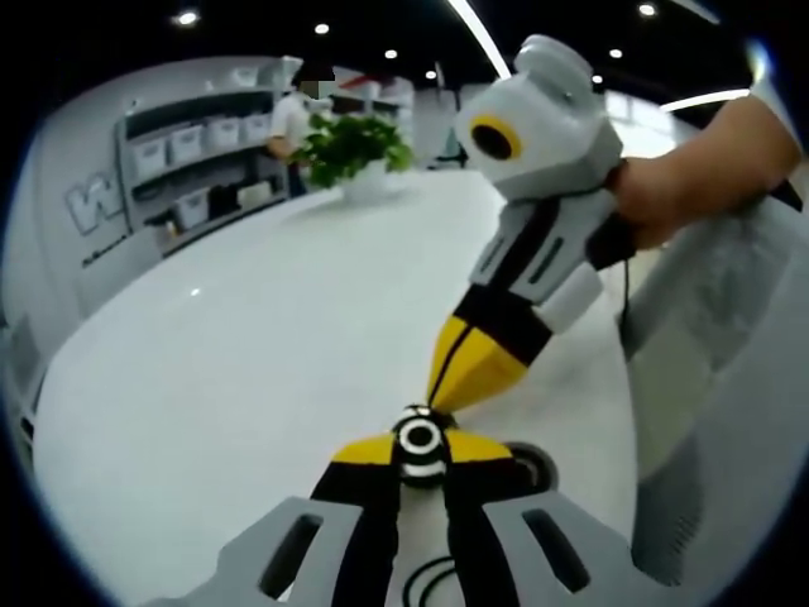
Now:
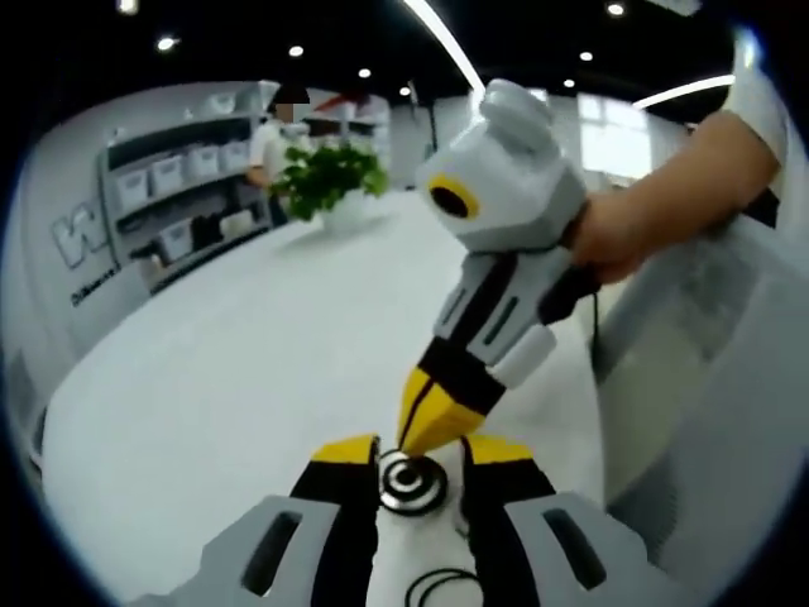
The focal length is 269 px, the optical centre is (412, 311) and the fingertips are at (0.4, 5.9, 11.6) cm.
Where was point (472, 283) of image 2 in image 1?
[511, 232]
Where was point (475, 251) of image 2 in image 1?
[515, 198]
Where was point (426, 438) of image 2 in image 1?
[461, 392]
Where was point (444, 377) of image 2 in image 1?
[483, 322]
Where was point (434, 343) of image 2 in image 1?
[470, 291]
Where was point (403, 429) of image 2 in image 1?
[434, 384]
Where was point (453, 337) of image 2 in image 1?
[493, 281]
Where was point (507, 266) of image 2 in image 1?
[549, 211]
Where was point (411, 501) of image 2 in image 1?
[439, 464]
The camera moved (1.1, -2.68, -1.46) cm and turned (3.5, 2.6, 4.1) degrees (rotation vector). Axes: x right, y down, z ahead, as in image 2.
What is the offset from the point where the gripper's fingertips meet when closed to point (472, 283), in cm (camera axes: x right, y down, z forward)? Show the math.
In image 1: (511, 232)
Lens distortion: too large to triangulate
Estimated depth ≈ 16.0 cm
Right of the camera = (x − centre x) × depth ÷ focal length = (472 − 412) × 16.0 ÷ 269 = 3.6 cm
Down from the camera = (y − centre y) × depth ÷ focal length = (283 − 311) × 16.0 ÷ 269 = -1.7 cm
Offset = (right, down, depth) − fingertips = (3.6, -1.7, 16.0) − (0.4, 5.9, 11.6) = (3.2, -7.6, 4.4) cm
Would closing now pinch that exact spot? no
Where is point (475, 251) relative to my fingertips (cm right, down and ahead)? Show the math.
In image 1: (515, 198)
Lens distortion: too large to triangulate
Estimated depth ≈ 17.0 cm
Right of the camera ≈ 4.1 cm
Down from the camera ≈ -4.0 cm
Offset = (right, down, depth) − fingertips = (4.1, -4.0, 17.0) − (0.4, 5.9, 11.6) = (3.7, -9.9, 5.4) cm
Would closing now pinch that exact spot? no
